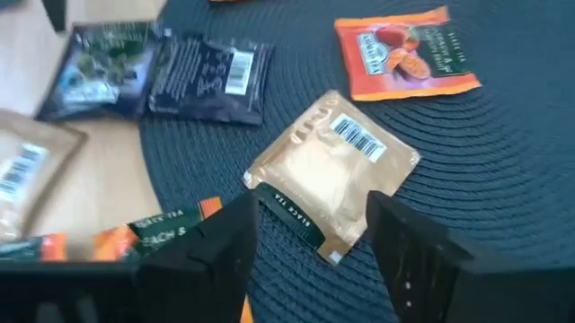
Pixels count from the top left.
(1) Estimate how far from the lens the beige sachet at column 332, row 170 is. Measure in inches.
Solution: Roughly 6.1 inches.
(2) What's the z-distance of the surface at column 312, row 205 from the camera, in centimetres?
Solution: The surface at column 312, row 205 sits about 14.7 centimetres away.
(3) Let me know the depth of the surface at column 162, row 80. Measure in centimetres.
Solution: 17.6 centimetres from the camera.
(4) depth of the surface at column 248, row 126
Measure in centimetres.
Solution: The camera is 16.8 centimetres from the surface at column 248, row 126.
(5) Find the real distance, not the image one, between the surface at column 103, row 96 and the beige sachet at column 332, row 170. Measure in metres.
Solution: About 0.140 metres apart.
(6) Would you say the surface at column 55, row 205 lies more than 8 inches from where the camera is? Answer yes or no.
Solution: no
